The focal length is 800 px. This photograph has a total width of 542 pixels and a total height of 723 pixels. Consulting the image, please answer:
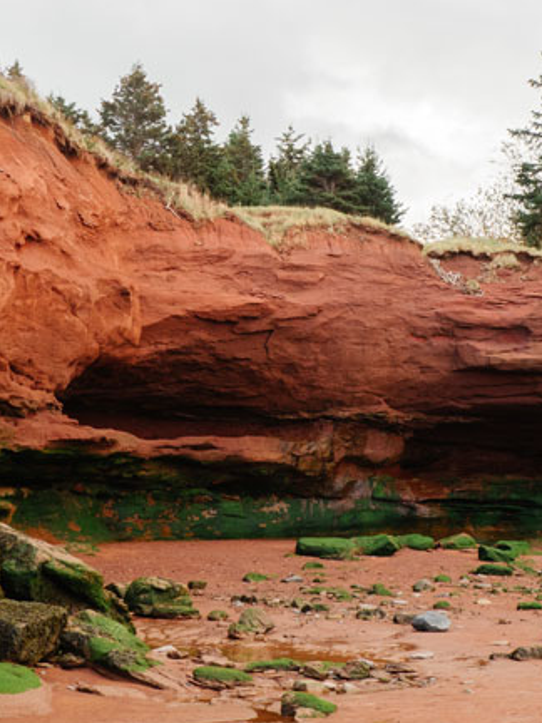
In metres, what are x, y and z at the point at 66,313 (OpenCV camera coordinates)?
(-3.58, -0.90, 14.95)

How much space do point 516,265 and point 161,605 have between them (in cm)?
1233

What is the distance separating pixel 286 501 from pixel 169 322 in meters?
6.05

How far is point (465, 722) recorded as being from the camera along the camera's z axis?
5.85 m

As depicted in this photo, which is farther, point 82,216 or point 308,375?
point 308,375

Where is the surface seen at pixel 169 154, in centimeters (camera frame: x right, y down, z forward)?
(-434, -911, 3547)

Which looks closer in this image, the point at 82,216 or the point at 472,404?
the point at 82,216

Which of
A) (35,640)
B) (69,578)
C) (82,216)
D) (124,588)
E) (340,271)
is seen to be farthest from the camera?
(340,271)

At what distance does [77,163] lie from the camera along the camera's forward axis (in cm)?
1590

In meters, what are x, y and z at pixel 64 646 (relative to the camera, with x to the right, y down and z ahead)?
(-1.75, 2.45, 7.57)

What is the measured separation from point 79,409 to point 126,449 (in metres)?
1.92

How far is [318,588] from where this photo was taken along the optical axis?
43.0 feet

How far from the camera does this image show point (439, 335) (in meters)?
18.9

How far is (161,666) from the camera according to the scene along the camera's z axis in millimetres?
7615

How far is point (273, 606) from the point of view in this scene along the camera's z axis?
11589 mm

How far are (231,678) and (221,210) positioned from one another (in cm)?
1216

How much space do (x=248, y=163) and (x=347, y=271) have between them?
21183 mm

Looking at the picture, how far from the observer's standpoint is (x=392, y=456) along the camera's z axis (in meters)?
20.8

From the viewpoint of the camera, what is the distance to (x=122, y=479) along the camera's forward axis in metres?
18.9

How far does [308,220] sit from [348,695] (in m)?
13.0

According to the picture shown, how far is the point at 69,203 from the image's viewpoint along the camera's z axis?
1522cm

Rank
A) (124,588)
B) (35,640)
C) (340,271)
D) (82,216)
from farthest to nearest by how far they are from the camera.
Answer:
(340,271), (82,216), (124,588), (35,640)
